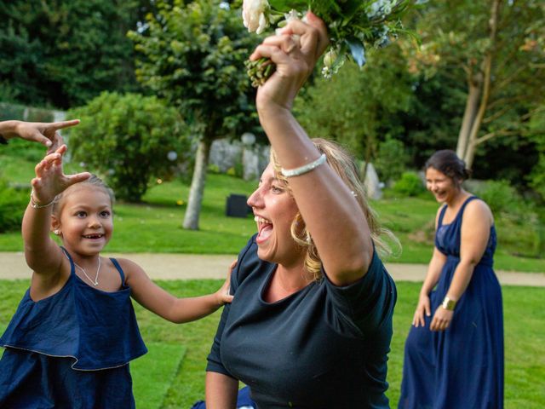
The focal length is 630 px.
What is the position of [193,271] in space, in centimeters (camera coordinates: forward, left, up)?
(995, 125, -106)

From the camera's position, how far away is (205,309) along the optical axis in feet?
9.93

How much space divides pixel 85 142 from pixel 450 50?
10.2 metres

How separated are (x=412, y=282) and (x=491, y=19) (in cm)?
856

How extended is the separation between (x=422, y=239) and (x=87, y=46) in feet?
79.1

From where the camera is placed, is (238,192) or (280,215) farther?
(238,192)

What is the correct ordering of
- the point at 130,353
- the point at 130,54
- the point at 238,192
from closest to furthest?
the point at 130,353 < the point at 238,192 < the point at 130,54

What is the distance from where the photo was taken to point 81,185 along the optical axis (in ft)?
9.73

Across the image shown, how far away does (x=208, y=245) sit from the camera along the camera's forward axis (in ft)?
40.7

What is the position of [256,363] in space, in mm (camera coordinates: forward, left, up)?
(2170, 54, -548)

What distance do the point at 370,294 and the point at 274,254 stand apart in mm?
605

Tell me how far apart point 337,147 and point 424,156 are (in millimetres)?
36718

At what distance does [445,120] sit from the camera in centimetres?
3644

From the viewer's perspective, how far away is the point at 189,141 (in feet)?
62.5

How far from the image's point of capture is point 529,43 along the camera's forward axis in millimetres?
14500

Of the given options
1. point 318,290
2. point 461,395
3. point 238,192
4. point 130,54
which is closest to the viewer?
point 318,290

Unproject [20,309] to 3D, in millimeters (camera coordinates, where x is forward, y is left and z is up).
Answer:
(2801, 1124, -468)

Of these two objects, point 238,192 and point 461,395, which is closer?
point 461,395

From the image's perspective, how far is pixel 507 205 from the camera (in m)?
21.7

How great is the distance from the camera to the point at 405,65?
18.1 m

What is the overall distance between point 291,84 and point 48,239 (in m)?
1.50

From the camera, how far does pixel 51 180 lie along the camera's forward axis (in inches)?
96.9

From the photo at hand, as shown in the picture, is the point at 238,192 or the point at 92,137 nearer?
the point at 92,137
